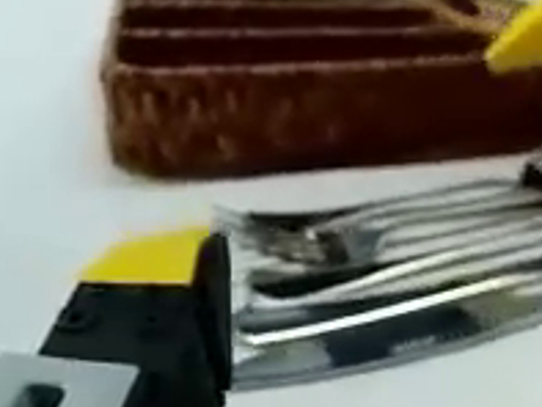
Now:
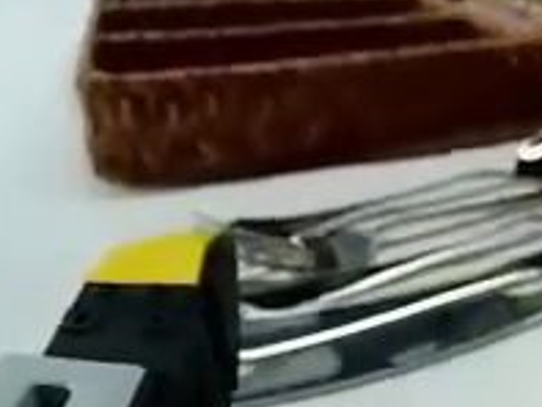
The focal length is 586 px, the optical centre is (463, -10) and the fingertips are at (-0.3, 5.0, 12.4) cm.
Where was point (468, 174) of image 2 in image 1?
[476, 181]
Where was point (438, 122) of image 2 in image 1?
[451, 129]
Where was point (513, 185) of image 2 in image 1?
[518, 193]
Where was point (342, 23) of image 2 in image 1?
[361, 30]
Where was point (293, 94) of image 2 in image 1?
[311, 96]
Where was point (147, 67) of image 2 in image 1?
[170, 62]
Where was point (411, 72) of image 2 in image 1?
[427, 80]
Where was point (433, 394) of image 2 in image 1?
[430, 384]
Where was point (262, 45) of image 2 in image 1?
[283, 47]
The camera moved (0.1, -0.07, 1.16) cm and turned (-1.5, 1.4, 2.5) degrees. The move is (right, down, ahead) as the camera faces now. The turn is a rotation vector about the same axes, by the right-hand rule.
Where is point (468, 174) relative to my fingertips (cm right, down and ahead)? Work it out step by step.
Match in image 1: (476, 181)
Lens distortion: too large to triangulate
Estimated depth ≈ 27.0 cm
Right of the camera ≈ 0.2 cm
Down from the camera ≈ 8.8 cm
From the fingertips = (right, down, depth) - fingertips = (0.2, 8.8, 27.0) - (-0.3, 5.0, 12.4) = (0.5, 3.8, 14.6) cm
Between the fingers? no
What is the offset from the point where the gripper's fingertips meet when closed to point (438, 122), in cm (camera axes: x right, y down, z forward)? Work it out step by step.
Match in image 1: (451, 129)
Lens distortion: small
With the camera's turn undone = (451, 129) rotated by (1.5, -1.4, -2.5) degrees = (442, 114)
Shift in y = 114 - 122 = -8 px, too small to triangulate
Estimated depth ≈ 30.7 cm
Right of the camera = (x - centre x) * depth / focal length = (438 - 463) * 30.7 / 586 = -1.3 cm
Down from the camera = (y - centre y) * depth / focal length = (122 - (-10)) * 30.7 / 586 = 6.9 cm
From the fingertips = (right, down, depth) - fingertips = (-1.3, 6.9, 30.7) - (-0.3, 5.0, 12.4) = (-1.0, 1.9, 18.3) cm
Between the fingers? no
